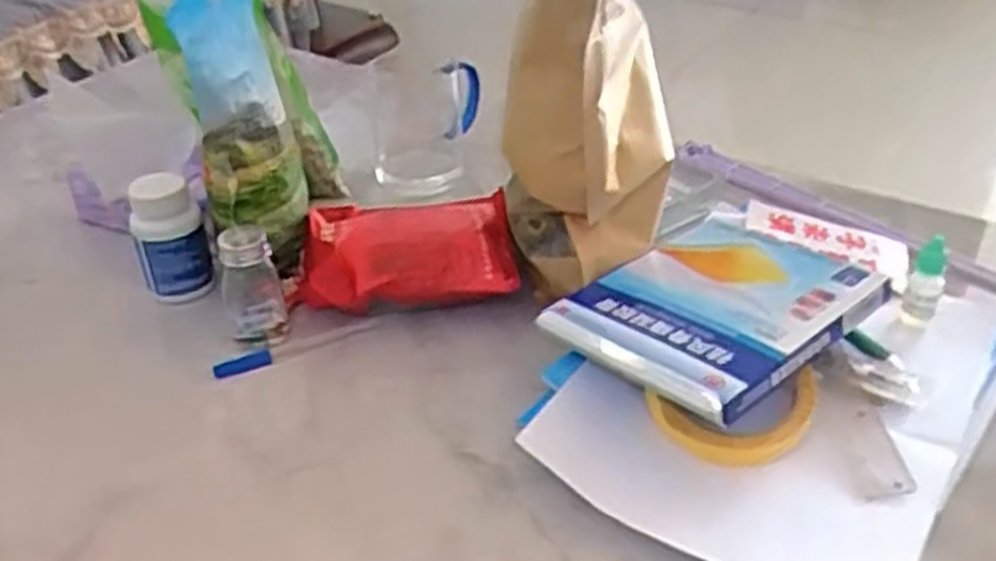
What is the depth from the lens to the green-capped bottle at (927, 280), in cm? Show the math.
Opposite edges: (943, 235), (911, 326)
True size across the line of sight: about 6.4 cm
Size in pixels = sqrt((943 - 911)^2 + (326 - 235)^2) = 96 px
Focal length: about 950 px
Depth = focal length * true size / size in pixels = 950 * 6.4 / 96 = 63.3 cm
